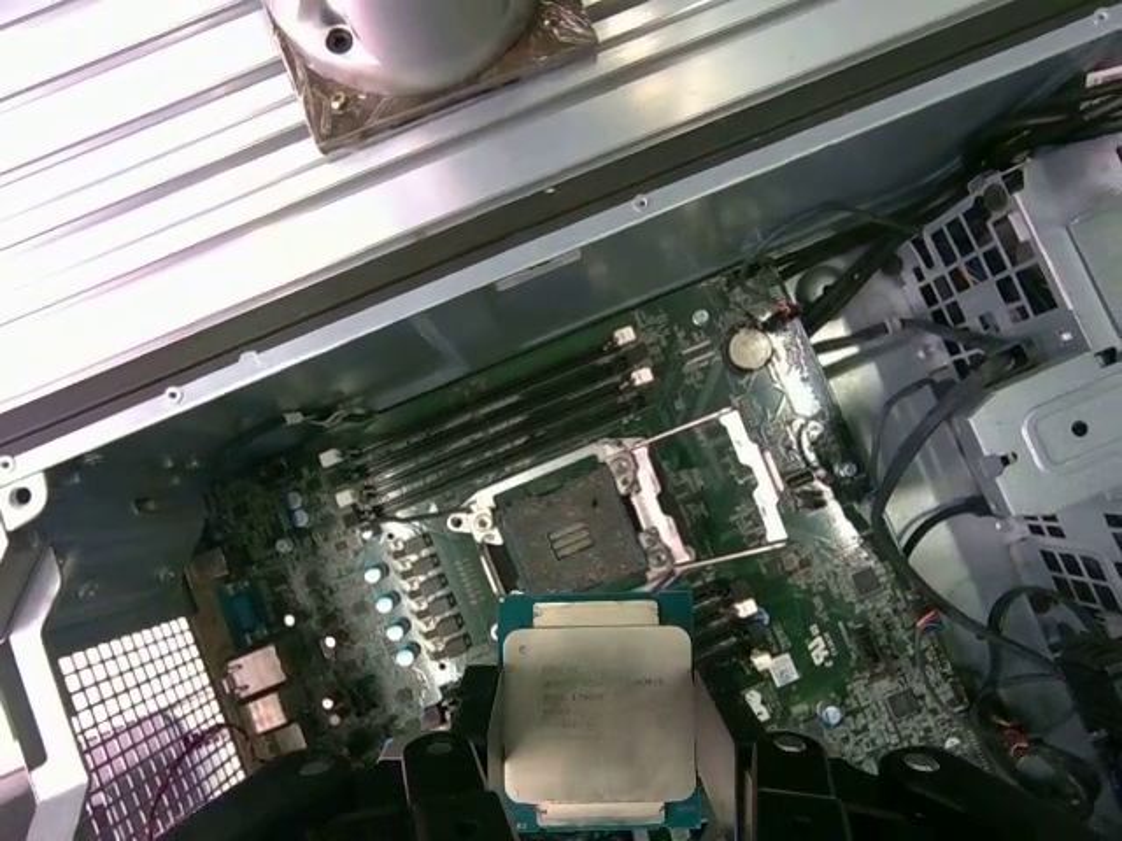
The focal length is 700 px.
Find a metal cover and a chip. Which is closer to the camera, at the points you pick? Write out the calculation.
Metal cover: pixel (598, 699), depth ≈ 15.4 cm
Chip: pixel (570, 538), depth ≈ 32.7 cm
Depths: 15.4 < 32.7
Closer to the camera: metal cover
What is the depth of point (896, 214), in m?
0.33
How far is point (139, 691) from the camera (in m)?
0.25
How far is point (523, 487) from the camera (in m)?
0.33
